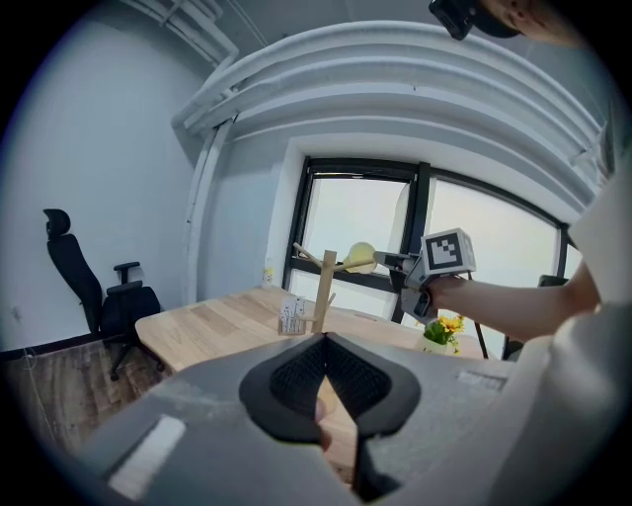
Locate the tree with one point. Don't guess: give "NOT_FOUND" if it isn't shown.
(324, 289)
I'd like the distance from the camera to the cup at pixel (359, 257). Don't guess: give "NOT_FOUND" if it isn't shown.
The camera is 0.330 metres from the cup at pixel (359, 257).
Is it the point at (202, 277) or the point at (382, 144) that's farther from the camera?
It's the point at (202, 277).
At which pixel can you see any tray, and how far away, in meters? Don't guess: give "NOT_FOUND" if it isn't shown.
NOT_FOUND
